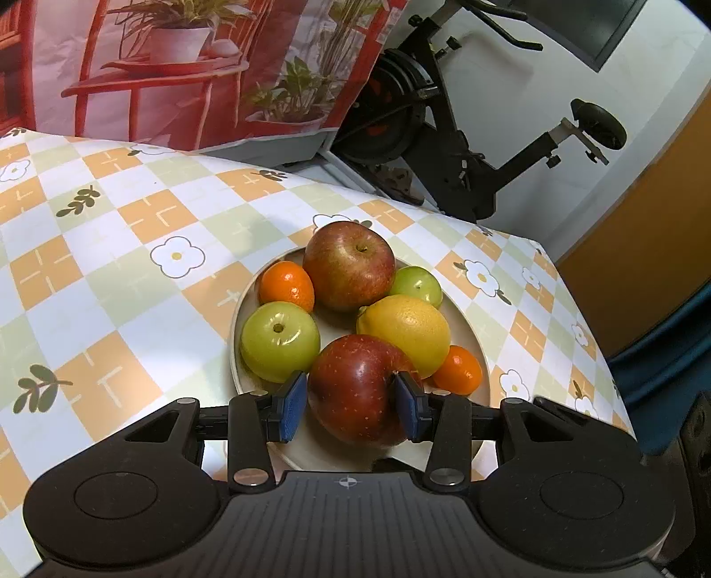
The 3D distance between the lemon at pixel (406, 331) and the plate at pixel (461, 332) comes to 9.5 cm.
Relative to the lemon at pixel (406, 331), the plate at pixel (461, 332) is further back by 7.2 cm.
Of the two, pixel (365, 141) and pixel (75, 425), the farther is pixel (365, 141).
From the viewpoint of this photo, pixel (202, 91) is 61.6 cm away.
Measured from the camera, pixel (590, 234) sits behind pixel (123, 462) by 59.1 cm.
The camera is separated from pixel (589, 70) by 77.2 cm.
The photo places pixel (499, 264) at a depth of 42.0 cm.
